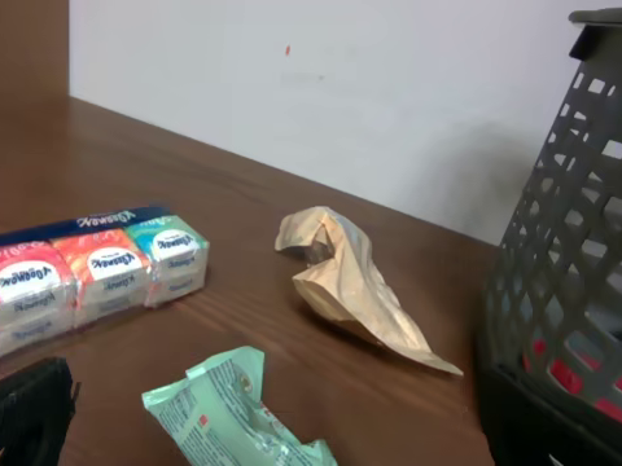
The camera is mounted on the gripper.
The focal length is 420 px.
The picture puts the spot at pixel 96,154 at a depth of 0.531 metres.
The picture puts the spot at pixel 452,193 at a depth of 0.603 metres.
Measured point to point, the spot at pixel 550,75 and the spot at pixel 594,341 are 0.394 metres apart.
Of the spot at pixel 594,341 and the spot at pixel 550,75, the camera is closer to the spot at pixel 594,341.
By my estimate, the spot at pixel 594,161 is 0.268 metres from the camera.
